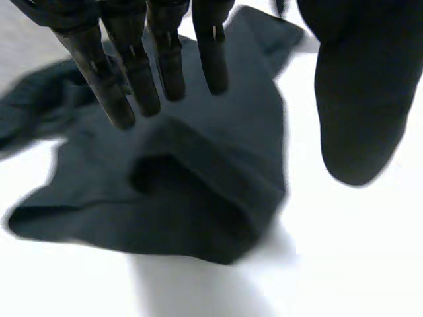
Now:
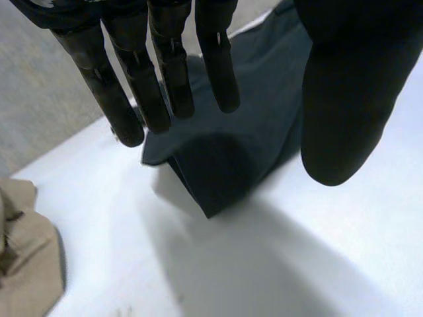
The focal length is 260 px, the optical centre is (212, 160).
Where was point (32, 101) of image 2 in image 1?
out of view
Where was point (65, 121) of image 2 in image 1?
out of view
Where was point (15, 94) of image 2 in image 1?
out of view
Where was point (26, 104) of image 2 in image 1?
out of view
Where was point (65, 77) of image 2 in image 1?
out of view
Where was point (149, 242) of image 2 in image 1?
[3, 218]
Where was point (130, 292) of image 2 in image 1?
out of view
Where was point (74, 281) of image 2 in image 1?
out of view
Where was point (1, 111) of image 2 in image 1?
out of view
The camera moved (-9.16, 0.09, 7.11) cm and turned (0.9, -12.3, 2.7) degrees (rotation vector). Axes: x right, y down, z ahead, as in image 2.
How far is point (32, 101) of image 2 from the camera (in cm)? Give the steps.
Same point in image 1: out of view, so can't triangulate
Depth ≈ 58.6 cm
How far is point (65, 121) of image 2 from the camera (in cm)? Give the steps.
Same point in image 1: out of view, so can't triangulate
Depth ≈ 63.3 cm
